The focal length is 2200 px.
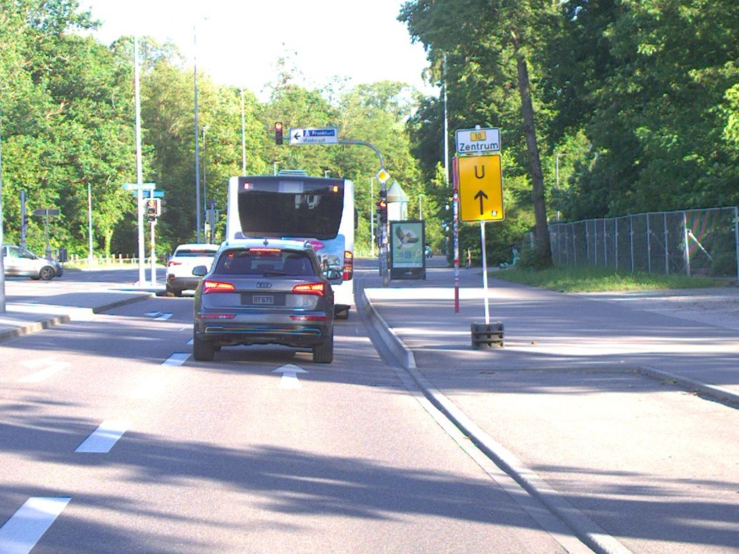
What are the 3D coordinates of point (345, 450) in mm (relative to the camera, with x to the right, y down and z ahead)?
(-192, 1367, 17388)

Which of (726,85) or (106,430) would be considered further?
(726,85)

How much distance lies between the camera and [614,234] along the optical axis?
79013mm

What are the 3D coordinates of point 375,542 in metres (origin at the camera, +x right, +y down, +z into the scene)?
(0.03, 1.42, 11.77)

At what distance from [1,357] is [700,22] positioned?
36563mm

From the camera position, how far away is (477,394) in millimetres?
23822

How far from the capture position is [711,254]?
64.0 m

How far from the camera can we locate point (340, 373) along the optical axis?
91.7ft

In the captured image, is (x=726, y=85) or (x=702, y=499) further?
(x=726, y=85)

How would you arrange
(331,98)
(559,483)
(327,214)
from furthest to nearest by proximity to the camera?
1. (331,98)
2. (327,214)
3. (559,483)

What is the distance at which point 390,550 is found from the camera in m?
11.5

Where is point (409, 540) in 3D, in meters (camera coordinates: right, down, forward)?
(0.22, 1.42, 11.88)

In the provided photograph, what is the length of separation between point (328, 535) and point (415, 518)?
3.26ft

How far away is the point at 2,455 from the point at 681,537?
6.19 m

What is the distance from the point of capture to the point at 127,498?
13645 millimetres

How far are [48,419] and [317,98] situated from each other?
196 feet

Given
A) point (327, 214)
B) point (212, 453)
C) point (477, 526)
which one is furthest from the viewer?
point (327, 214)

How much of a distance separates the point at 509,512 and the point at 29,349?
741 inches

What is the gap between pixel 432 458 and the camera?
55.1 feet

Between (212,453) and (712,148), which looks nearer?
(212,453)

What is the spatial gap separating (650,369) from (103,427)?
839 cm

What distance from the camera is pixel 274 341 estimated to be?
28464 millimetres

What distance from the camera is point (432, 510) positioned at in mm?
13383
